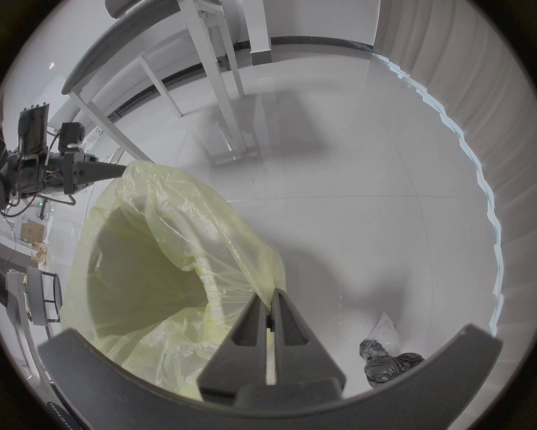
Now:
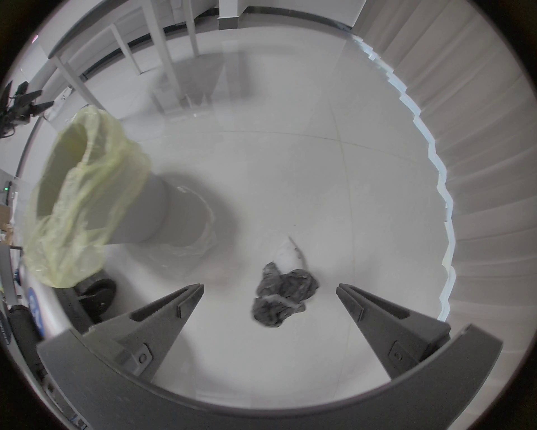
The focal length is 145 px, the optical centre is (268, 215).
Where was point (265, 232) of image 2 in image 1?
[363, 310]
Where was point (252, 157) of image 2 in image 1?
[345, 229]
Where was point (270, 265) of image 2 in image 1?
[375, 346]
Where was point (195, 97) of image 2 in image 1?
[260, 150]
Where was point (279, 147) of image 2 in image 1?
[369, 214]
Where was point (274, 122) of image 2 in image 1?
[357, 182]
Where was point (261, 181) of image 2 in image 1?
[357, 257]
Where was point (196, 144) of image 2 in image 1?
[278, 214]
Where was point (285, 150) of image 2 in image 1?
[374, 217]
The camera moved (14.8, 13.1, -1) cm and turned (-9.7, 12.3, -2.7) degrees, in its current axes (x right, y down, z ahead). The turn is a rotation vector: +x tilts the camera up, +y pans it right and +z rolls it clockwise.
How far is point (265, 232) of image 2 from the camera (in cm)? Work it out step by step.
In image 1: (363, 310)
Lens distortion: too large to triangulate
Depth by eye ≈ 32.9 cm
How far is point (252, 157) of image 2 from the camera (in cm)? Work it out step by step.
In image 1: (345, 229)
Lens distortion: too large to triangulate
Depth by eye ≈ 35.6 cm
